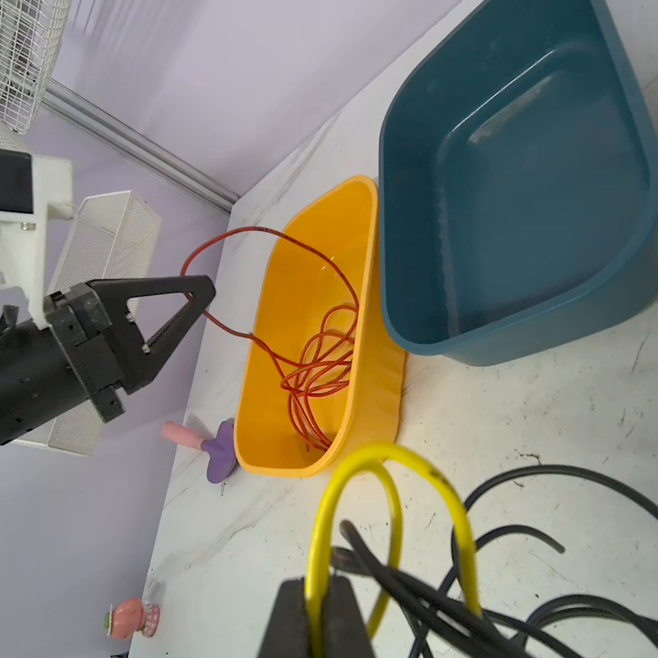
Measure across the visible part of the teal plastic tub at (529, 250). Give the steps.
Real size ≈ 17.3 cm
Edges: (381, 209), (648, 117)
Size in the image = √((648 − 381)² + (209 − 117)²) = 282 px
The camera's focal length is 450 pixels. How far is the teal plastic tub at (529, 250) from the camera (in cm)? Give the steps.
Distance = focal length × real size ÷ size in the image = 450 × 17.3 ÷ 282 = 27.6 cm
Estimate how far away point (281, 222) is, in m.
0.641
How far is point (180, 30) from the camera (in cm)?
58.1
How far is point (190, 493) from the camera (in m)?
0.604
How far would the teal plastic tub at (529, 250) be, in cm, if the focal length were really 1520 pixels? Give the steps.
Distance = focal length × real size ÷ size in the image = 1520 × 17.3 ÷ 282 = 93.2 cm
